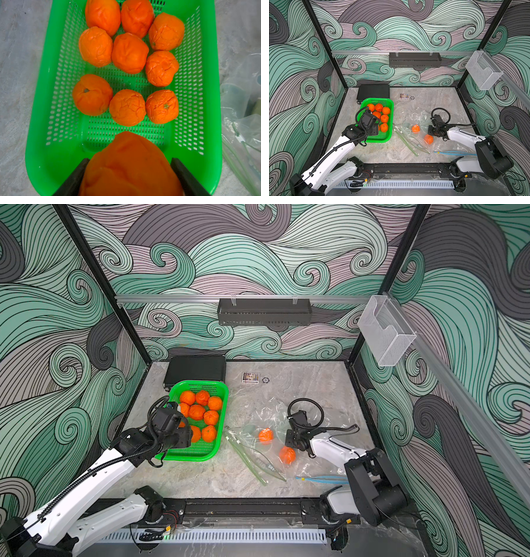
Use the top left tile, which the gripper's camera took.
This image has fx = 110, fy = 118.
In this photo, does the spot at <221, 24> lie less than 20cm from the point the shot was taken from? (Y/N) N
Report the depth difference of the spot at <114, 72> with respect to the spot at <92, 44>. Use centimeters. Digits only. 5.5
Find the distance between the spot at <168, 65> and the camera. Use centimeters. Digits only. 20.3
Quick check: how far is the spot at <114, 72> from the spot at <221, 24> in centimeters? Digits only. 30.2
